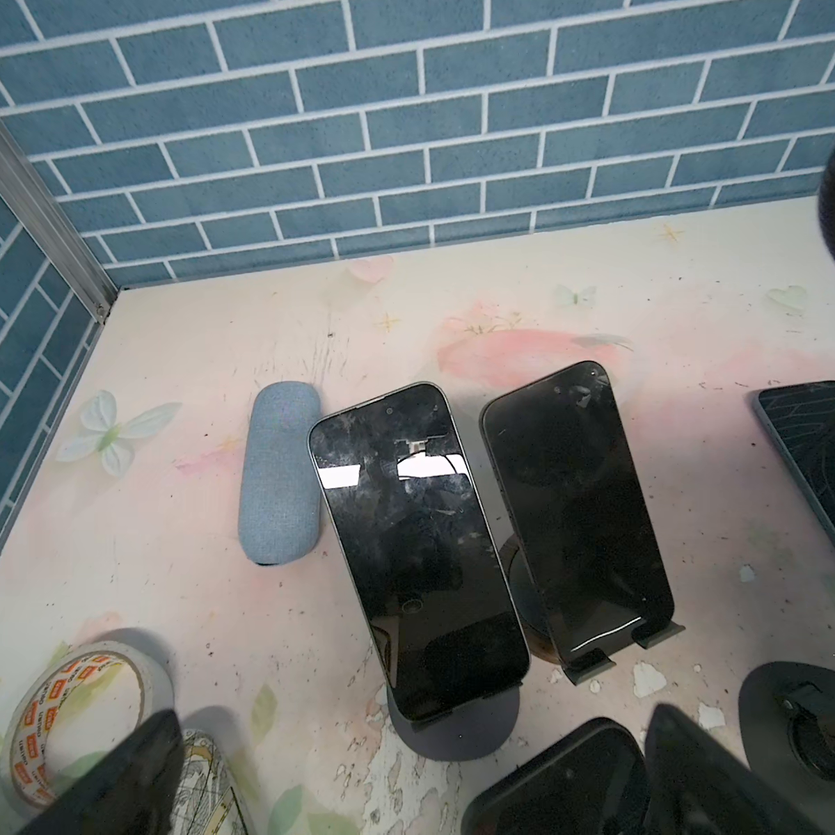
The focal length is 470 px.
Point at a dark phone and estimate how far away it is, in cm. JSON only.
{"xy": [397, 485], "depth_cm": 22.6}
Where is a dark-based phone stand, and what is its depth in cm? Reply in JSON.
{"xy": [472, 732], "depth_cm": 28.0}
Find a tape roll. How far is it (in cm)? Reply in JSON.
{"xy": [91, 662], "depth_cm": 31.6}
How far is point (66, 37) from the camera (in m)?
0.427
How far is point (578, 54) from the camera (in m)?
0.450
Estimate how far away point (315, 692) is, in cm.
30.5
